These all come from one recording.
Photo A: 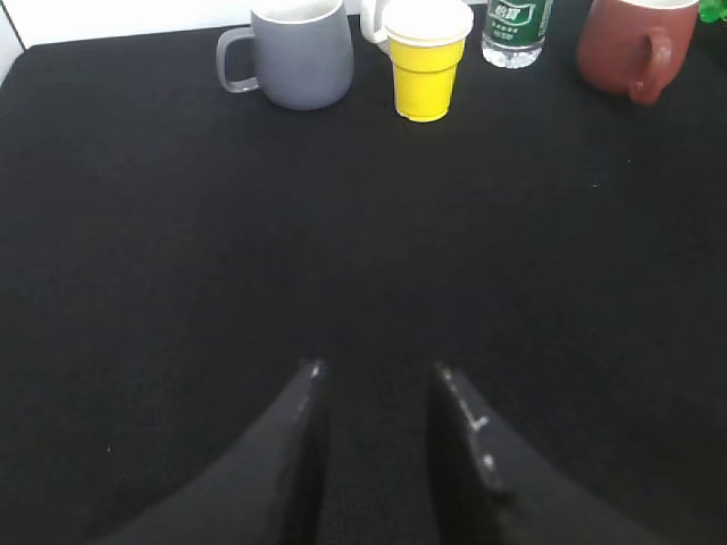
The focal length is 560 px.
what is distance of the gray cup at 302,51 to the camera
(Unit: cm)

roughly 45.2 cm

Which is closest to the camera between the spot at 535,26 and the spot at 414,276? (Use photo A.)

the spot at 414,276

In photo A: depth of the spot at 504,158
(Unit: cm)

roughly 44.3 cm

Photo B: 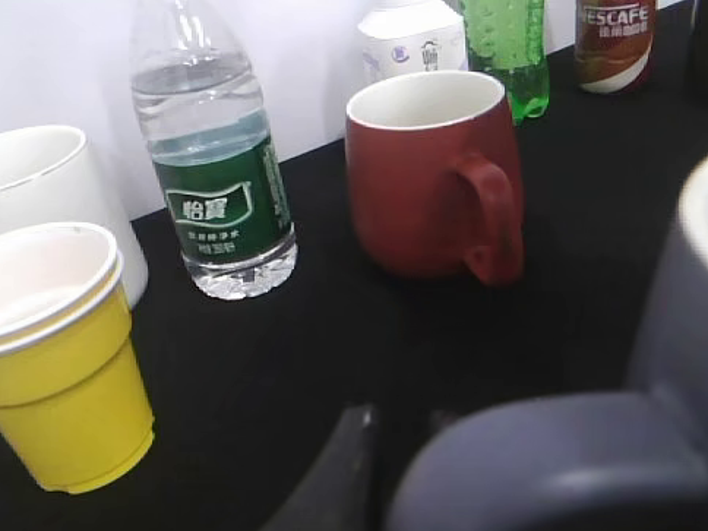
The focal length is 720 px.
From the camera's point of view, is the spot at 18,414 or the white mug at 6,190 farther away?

the white mug at 6,190

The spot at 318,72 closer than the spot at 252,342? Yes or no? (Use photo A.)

no

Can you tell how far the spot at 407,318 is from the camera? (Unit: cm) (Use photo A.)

roughly 33.9 cm

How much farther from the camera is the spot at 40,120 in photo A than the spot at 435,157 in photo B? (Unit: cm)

17.5 cm

